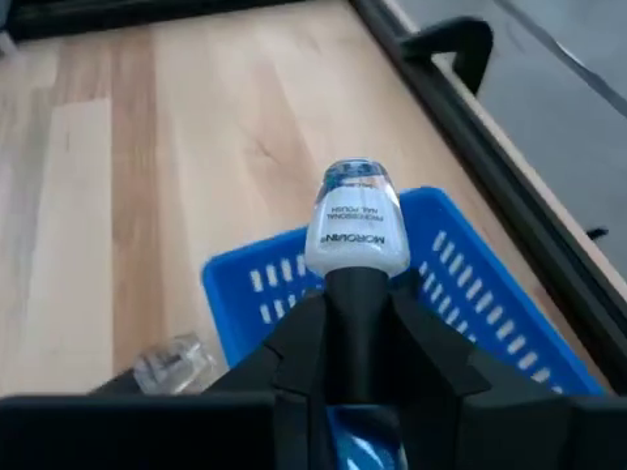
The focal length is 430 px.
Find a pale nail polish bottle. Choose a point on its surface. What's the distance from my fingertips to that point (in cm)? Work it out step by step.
Where the fingertips would meet: pixel (358, 309), depth ≈ 10.9 cm
Pale nail polish bottle: pixel (354, 233), depth ≈ 10.4 cm
Ahead = object depth − fingertip depth = 10.4 − 10.9 = -0.5 cm
Right of the fingertips ≈ -0.1 cm
Down from the fingertips ≈ -2.0 cm
Straight-line distance = √(ahead² + right² + down²) = √((-0.5)² + (-0.1)² + (-2.0)²) = 2.1 cm
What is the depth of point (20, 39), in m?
0.391
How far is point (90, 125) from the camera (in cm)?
32.3
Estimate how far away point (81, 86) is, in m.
0.354
